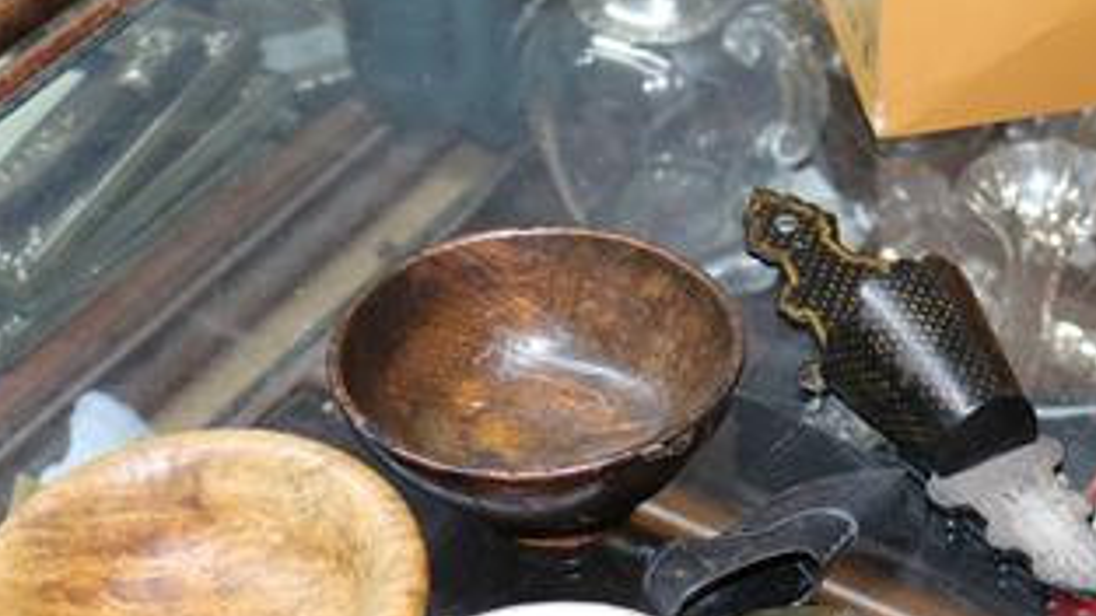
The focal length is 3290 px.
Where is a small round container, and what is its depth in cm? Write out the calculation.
Position in the image: (540, 372)
Edge pixels: (330, 379), (740, 365)
Size in pixels = √((740 - 330)² + (379 - 365)²) = 410 px
Physical size ≈ 12.4 cm
Distance = focal length · physical size / size in pixels = 3290 · 12.4 / 410 = 99.5 cm
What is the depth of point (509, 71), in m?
1.189
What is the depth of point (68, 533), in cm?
91.0
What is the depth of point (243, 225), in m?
1.110
